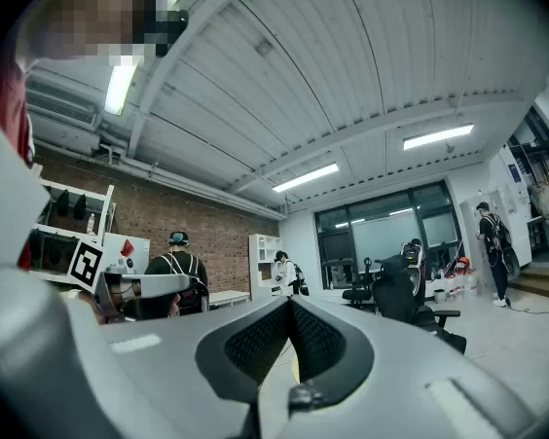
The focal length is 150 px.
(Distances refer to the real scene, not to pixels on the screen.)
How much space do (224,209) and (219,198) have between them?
0.414 meters

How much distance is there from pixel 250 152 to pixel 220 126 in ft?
2.053

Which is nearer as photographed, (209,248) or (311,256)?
(209,248)

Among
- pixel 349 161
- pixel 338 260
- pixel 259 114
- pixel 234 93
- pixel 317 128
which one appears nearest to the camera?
pixel 234 93

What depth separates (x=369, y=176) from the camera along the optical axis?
9.267 feet

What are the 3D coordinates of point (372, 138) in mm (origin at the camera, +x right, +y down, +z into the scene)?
(1465, -1259, 1795)

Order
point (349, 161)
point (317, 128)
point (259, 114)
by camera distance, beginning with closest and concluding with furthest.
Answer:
point (259, 114)
point (317, 128)
point (349, 161)

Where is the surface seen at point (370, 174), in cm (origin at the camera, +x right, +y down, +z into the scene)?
(209.0, -101.0, 276.5)

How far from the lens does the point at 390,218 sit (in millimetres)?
2876

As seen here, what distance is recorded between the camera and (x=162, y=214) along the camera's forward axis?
6.823 ft

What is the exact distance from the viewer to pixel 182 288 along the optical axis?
7.51 inches

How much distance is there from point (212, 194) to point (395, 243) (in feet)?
13.207

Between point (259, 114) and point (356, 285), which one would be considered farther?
point (356, 285)

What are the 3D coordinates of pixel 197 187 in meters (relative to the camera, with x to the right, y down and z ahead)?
(-1.285, -0.531, 2.290)

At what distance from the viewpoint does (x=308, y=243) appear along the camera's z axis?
3.791m

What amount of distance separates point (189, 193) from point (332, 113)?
2.628 metres

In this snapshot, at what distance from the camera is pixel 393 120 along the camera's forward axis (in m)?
1.257

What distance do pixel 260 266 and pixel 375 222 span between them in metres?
3.018

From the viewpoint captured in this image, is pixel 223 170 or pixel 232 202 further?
pixel 232 202

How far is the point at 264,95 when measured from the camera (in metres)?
1.308

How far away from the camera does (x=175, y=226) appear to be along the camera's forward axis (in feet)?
7.301

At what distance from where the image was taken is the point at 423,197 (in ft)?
7.953

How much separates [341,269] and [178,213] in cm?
379.3
